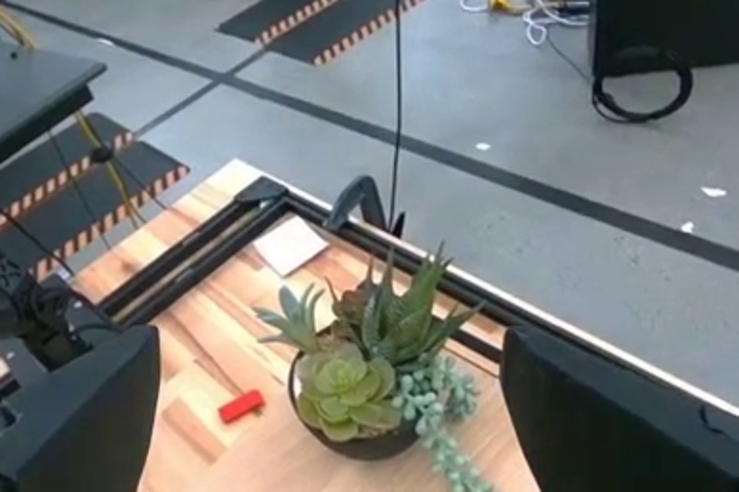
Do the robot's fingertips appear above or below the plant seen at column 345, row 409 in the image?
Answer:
In the image, the robot's fingertips are above the plant seen at column 345, row 409.
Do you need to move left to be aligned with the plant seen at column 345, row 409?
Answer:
No.
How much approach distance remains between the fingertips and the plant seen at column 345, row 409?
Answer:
Still 232mm.
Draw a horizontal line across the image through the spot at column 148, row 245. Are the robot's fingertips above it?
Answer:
No.
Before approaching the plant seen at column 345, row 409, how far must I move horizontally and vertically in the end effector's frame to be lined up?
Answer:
The gripper should go 31mm to the right and 177mm down.
